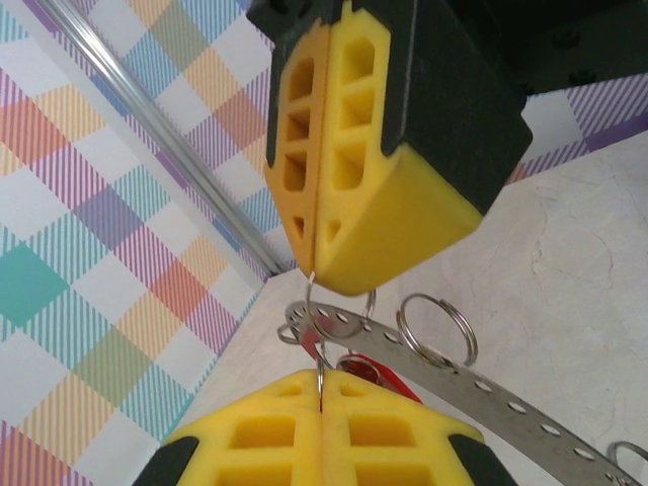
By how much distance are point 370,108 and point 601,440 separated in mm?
291

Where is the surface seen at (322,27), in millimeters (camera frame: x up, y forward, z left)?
(55, 100, -1)

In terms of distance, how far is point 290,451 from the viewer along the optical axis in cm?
6.0

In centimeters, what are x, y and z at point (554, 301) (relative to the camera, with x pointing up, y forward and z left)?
(-5.3, 36.8, -22.0)

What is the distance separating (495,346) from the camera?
36.8 cm

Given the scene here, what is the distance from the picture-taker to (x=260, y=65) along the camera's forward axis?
687 millimetres

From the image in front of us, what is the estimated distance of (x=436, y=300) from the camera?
42.4 cm

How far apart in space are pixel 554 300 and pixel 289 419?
0.375m

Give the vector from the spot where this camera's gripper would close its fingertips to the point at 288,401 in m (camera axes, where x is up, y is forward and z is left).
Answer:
(0.006, -0.018, 0.006)

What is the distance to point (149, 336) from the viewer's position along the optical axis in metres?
0.665

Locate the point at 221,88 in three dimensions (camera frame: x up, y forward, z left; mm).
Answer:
(289, 736, 180)

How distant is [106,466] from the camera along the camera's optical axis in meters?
0.552

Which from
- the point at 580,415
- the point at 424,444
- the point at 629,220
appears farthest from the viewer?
the point at 629,220

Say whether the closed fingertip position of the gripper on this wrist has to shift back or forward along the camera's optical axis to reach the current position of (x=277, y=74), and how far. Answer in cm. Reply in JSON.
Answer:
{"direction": "forward", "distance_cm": 2.1}

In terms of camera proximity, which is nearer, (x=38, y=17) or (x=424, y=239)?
(x=424, y=239)

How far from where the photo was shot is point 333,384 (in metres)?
0.082

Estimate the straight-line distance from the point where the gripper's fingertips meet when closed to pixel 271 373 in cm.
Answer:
49.7

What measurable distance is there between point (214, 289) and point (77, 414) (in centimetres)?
32.1

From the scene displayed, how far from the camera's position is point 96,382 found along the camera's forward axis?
0.580m

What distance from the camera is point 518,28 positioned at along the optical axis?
9.9cm

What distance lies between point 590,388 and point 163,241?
2.248ft

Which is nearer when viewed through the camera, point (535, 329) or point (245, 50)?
point (535, 329)

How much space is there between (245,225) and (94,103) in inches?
14.60

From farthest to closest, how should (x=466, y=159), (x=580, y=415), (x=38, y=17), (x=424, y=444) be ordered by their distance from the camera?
(x=38, y=17) → (x=580, y=415) → (x=466, y=159) → (x=424, y=444)

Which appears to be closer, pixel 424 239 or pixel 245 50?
pixel 424 239

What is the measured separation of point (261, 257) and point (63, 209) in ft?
1.348

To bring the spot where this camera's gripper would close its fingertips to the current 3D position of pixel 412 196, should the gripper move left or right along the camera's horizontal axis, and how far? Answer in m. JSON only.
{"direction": "right", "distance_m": 0.018}
